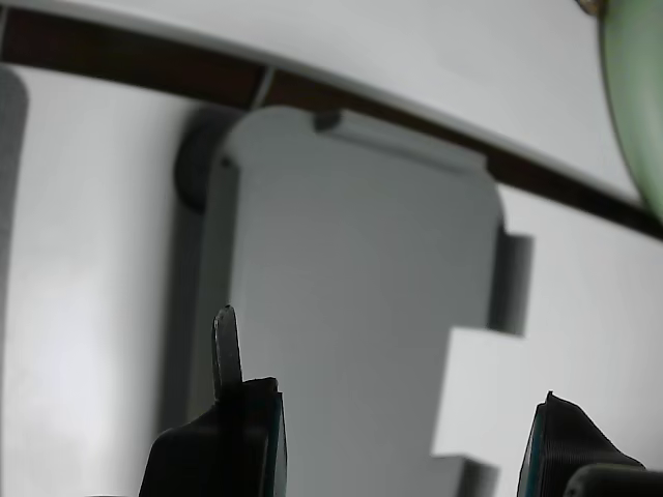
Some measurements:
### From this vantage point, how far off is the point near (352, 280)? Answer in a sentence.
Seen from the camera, the point near (352, 280) lies at a depth of 12.9in.

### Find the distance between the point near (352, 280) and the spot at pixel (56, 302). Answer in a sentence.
Measured in 3D, the distance from the point near (352, 280) to the spot at pixel (56, 302) is 5.4in.

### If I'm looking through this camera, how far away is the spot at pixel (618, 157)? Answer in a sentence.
Along the camera's viewing axis, the spot at pixel (618, 157) is 21.6in out.

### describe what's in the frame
A flat grey panel-like object with rounded corners sits between two dark gripper fingers, with part of a pale green rounded object at the upper right.

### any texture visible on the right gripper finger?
Fine parallel ridges

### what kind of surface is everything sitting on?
A smooth, plain white surface with a dark brown strip running across it.

